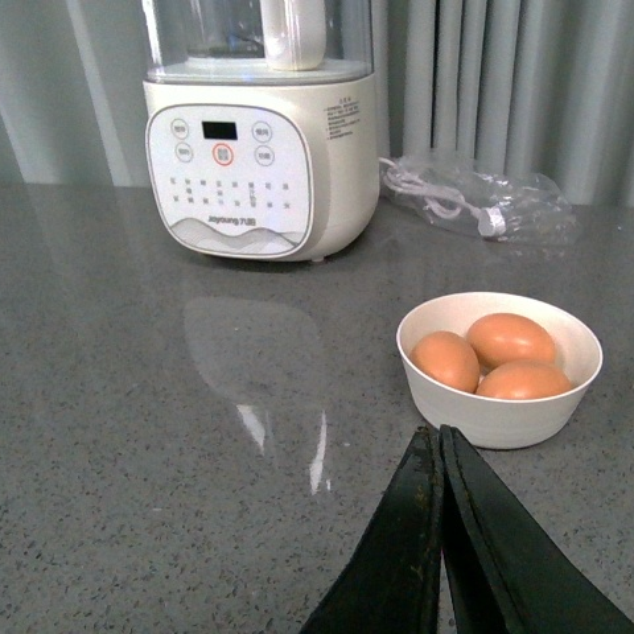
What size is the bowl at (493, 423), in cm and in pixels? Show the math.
Physical size ≈ 10.6 cm
Opposite edges: (406, 370), (598, 370)
Apparent size = 598 - 406 = 192 px
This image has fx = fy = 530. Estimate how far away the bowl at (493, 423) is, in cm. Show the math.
Depth = focal length · physical size / apparent size = 530 · 10.6 / 192 = 29.3 cm
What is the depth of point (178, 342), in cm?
39.5
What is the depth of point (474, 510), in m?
0.07
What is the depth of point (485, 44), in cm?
61.0
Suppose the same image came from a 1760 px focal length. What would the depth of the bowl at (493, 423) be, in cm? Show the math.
Depth = focal length · physical size / apparent size = 1760 · 10.6 / 192 = 97.2 cm
